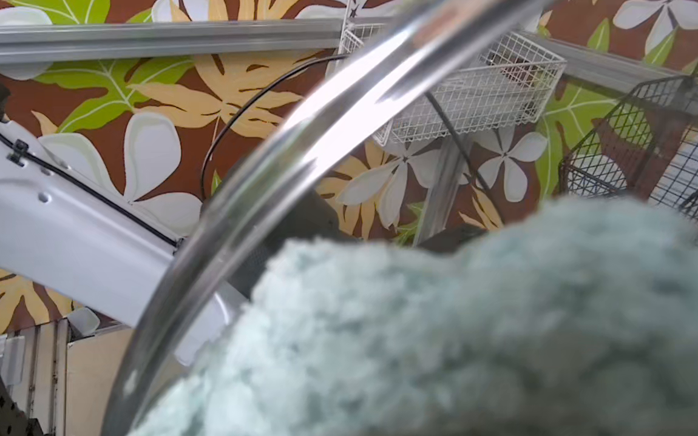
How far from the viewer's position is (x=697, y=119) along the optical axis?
0.56 metres

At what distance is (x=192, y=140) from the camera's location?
568mm

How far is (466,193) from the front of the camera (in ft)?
2.83

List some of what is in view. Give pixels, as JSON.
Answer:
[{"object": "fluffy pale teal cloth", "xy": [409, 370]}]

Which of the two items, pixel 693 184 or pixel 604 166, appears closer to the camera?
pixel 693 184

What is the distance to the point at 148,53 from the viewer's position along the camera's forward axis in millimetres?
462

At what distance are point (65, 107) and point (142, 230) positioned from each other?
360 millimetres

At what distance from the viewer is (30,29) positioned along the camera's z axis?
0.40m

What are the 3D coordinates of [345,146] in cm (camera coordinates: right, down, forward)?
(-0.1, -1.2, 7.7)

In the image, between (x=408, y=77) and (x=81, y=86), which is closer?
(x=408, y=77)

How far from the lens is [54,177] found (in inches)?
7.31

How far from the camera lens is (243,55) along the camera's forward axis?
554 millimetres

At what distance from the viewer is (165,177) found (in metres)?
0.57

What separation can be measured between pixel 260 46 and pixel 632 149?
0.49 metres

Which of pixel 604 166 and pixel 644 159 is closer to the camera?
pixel 644 159

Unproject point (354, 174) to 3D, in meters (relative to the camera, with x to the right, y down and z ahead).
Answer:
(0.002, -0.071, 0.769)

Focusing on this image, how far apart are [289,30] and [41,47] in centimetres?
29.6

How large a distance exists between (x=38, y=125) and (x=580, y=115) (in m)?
0.73
